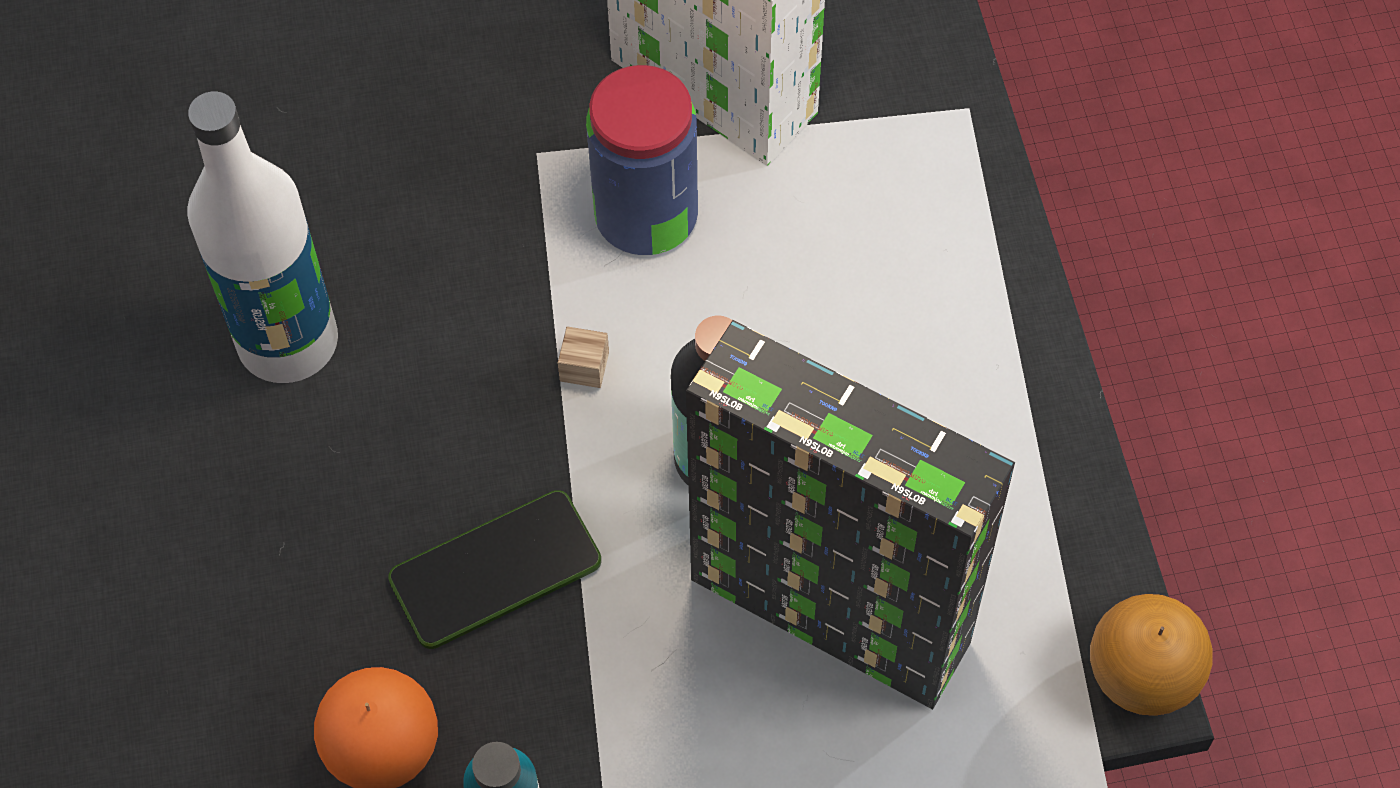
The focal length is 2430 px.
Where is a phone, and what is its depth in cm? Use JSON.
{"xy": [494, 569], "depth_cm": 171.7}
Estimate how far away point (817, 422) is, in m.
1.451
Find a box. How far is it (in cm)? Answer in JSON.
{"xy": [839, 512], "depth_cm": 148.7}
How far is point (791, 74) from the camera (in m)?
1.805
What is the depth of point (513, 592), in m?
1.709
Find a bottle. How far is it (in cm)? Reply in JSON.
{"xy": [258, 251], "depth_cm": 163.3}
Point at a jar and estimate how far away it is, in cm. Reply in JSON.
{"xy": [643, 159], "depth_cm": 172.8}
